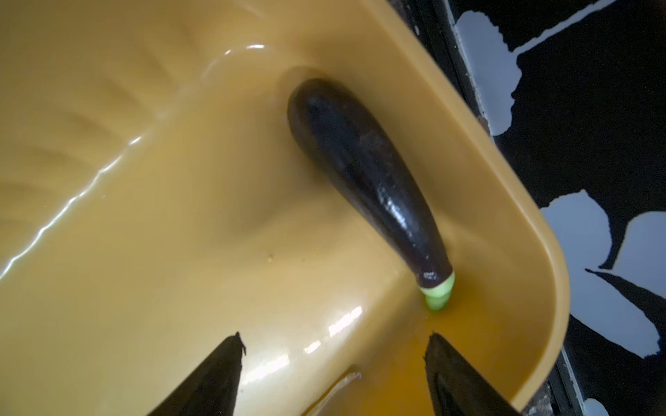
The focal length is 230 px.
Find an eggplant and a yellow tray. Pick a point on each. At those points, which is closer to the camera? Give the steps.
Eggplant: at (338, 133), depth ≈ 12.1 cm
Yellow tray: at (179, 234), depth ≈ 14.3 cm
Comparison: 12.1 < 14.3
Closer to the camera: eggplant
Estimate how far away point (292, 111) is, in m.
0.13
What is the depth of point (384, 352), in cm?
17.0
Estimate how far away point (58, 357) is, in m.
0.14
